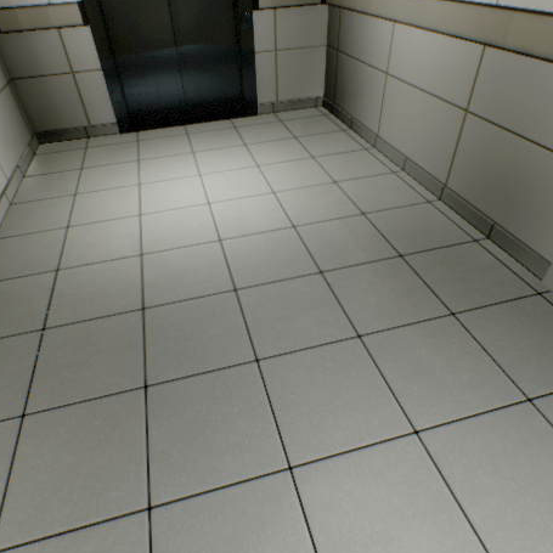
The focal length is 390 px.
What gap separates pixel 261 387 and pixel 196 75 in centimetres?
359

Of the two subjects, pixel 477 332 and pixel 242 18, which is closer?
pixel 477 332

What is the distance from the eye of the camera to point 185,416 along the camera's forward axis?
1.56 metres

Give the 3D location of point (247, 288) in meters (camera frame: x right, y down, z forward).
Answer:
(-0.17, 0.07, 2.15)

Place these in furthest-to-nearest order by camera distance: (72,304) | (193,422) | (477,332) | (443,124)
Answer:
(443,124), (72,304), (477,332), (193,422)

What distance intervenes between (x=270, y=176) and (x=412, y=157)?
3.65ft

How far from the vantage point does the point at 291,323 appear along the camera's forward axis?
194 centimetres

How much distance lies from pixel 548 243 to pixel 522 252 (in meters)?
0.16

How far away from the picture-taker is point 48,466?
4.64ft

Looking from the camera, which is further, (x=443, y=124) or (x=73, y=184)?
(x=73, y=184)

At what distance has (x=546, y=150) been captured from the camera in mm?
1981

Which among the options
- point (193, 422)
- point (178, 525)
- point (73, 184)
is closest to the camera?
point (178, 525)

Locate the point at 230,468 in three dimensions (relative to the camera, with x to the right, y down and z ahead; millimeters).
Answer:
(-171, 698, 1402)

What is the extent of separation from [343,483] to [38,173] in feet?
11.5

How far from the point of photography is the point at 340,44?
3.81m

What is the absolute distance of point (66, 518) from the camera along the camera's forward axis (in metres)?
1.28

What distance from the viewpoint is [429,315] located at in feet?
6.45

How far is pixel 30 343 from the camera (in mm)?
1871

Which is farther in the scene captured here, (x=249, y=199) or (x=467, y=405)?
(x=249, y=199)

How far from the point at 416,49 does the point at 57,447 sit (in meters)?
3.17

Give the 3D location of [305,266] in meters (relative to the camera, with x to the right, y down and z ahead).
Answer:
(0.16, -0.05, 2.28)

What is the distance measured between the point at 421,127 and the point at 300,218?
1137mm

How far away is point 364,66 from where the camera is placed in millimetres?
3483
